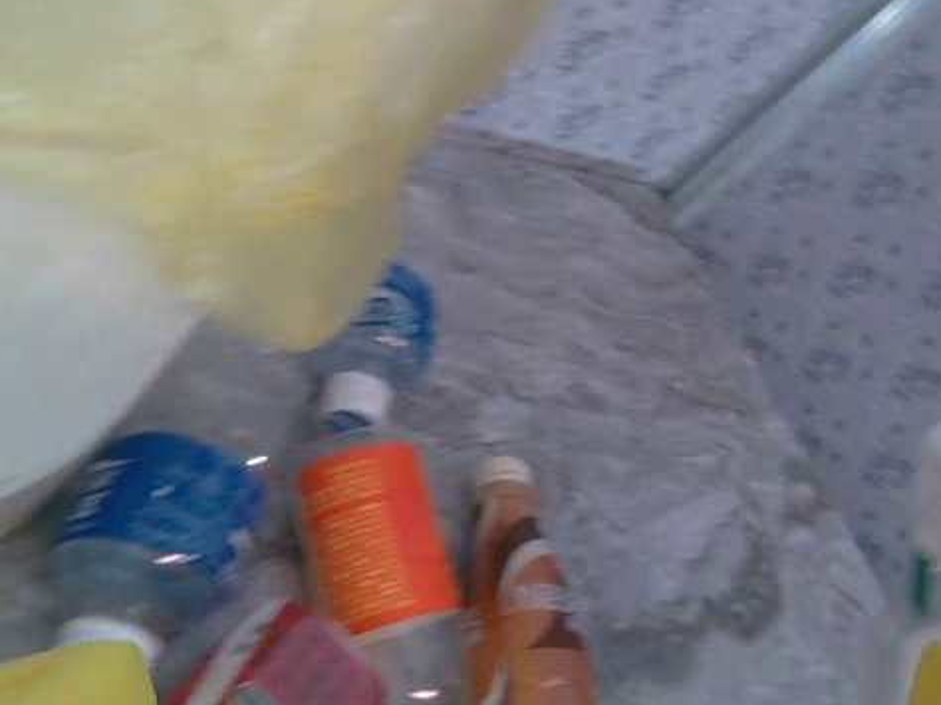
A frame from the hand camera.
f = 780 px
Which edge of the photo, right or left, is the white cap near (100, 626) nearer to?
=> Left.
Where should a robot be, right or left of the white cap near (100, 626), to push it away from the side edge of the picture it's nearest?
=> Left.
